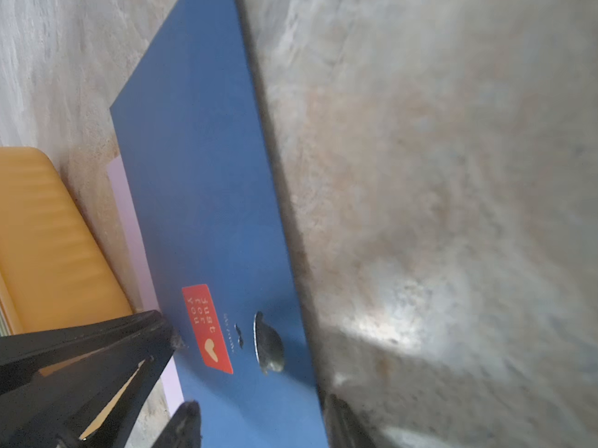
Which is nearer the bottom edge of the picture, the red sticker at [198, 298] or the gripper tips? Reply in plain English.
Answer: The gripper tips are nearer the bottom of the picture than the red sticker at [198, 298].
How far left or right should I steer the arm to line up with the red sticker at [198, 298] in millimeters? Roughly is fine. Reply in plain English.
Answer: 30mm to the left or so.
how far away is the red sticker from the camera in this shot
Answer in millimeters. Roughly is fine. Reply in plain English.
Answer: The depth is 144mm.
